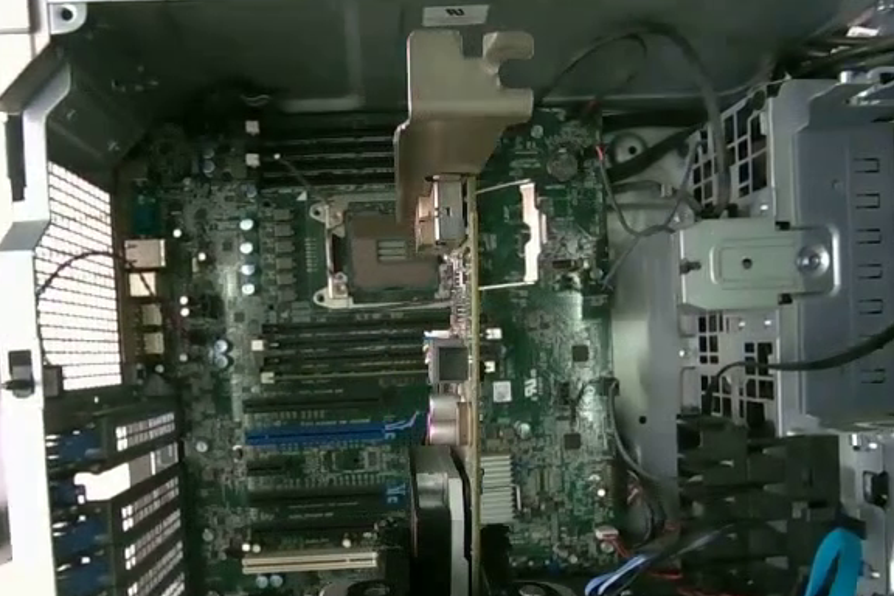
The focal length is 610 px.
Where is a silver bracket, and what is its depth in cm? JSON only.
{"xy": [739, 264], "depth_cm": 32.4}
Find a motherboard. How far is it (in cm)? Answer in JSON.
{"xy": [294, 315], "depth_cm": 39.6}
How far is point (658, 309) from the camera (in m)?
0.417
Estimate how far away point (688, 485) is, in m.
0.356
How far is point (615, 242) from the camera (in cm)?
40.9
